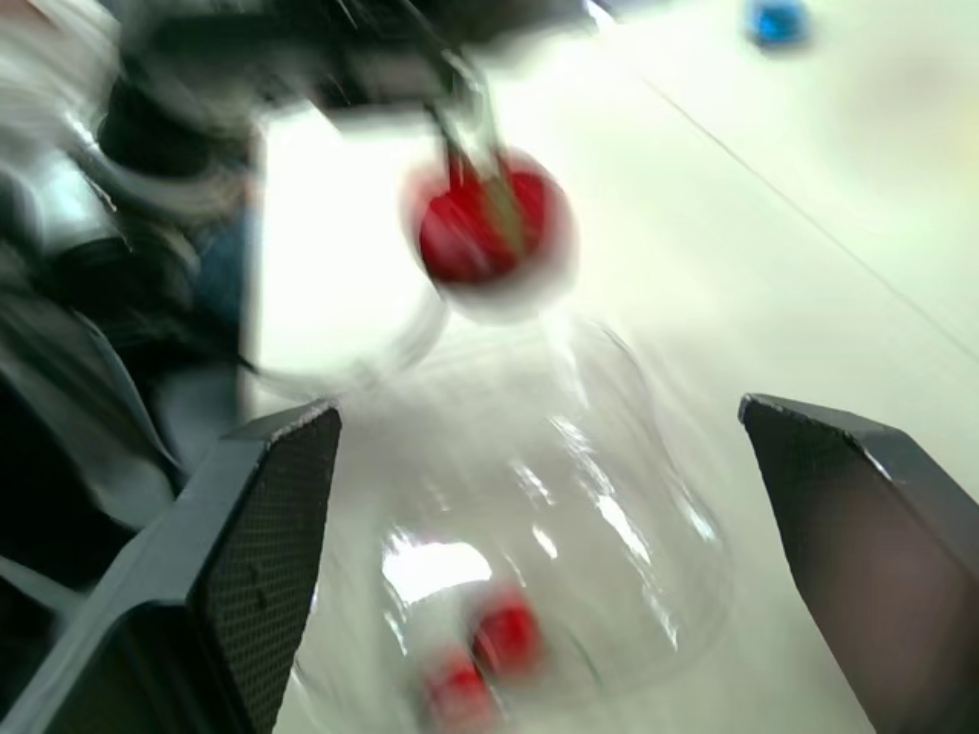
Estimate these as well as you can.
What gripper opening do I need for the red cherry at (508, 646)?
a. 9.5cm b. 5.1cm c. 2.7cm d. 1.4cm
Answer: c.
